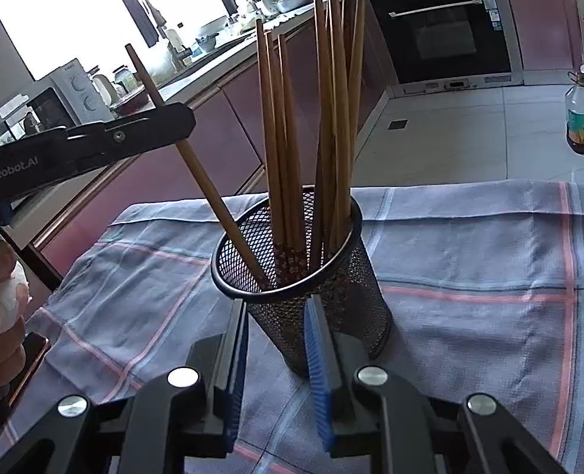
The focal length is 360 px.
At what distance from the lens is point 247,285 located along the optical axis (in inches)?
8.26

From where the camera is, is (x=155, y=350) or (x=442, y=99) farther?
(x=442, y=99)

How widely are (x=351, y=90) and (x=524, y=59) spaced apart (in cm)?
222.1

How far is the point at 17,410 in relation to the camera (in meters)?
0.307

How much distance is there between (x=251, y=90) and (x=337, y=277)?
44.96 inches

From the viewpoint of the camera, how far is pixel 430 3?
5.534 ft

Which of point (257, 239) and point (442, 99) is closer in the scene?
point (257, 239)

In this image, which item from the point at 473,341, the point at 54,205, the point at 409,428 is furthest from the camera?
the point at 54,205

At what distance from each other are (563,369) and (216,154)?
103.9cm

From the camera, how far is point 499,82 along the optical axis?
1837mm

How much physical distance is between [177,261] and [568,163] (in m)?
1.573

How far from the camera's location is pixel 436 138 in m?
1.740

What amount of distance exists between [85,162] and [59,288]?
0.472 metres

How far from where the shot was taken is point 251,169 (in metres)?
1.198

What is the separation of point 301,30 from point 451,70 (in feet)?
3.625

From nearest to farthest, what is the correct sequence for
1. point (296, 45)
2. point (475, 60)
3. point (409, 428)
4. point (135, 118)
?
point (409, 428) → point (135, 118) → point (296, 45) → point (475, 60)

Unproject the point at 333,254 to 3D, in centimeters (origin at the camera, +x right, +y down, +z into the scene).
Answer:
(2.4, 1.0, 20.6)

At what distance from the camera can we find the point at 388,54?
2.073 meters

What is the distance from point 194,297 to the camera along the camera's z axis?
1.150ft

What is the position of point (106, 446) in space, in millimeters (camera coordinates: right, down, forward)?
(-41, 48, 64)

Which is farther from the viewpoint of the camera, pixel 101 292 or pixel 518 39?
pixel 518 39

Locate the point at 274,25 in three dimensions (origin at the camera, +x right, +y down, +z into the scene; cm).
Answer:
(-6.9, -94.0, 140.7)

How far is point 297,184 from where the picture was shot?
0.224 metres
